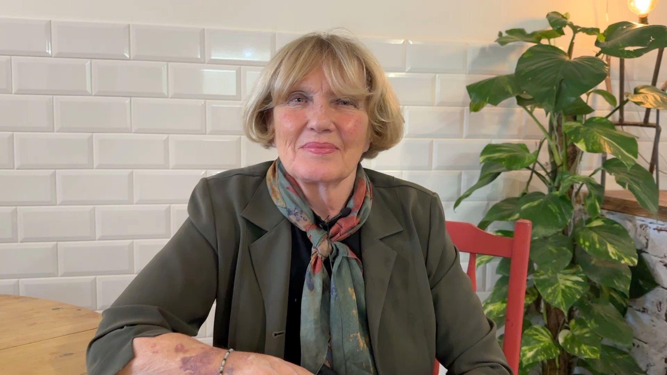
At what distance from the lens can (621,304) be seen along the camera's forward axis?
1.74m

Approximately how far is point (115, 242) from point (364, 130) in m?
1.05

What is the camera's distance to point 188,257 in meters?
0.95

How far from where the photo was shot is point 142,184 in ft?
5.42

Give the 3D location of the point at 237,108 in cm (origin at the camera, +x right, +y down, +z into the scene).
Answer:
(-34, -28, 169)

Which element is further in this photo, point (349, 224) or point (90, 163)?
point (90, 163)

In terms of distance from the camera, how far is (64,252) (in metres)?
1.62

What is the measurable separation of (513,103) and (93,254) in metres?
1.66

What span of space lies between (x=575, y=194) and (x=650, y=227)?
0.87ft

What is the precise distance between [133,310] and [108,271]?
3.00ft

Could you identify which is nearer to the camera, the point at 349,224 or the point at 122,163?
the point at 349,224

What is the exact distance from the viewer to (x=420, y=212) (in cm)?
112

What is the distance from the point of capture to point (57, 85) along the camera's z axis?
156 centimetres

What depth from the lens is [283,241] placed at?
3.32 feet

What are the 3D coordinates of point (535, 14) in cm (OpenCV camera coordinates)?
(79, -68, 186)

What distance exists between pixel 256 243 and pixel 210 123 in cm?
80

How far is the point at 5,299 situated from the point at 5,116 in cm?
66

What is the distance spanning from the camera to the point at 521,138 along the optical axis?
6.23 ft

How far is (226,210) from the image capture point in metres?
1.02

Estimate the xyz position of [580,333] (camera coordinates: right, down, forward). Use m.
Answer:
(0.85, 0.50, 1.63)

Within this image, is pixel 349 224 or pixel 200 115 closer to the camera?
pixel 349 224
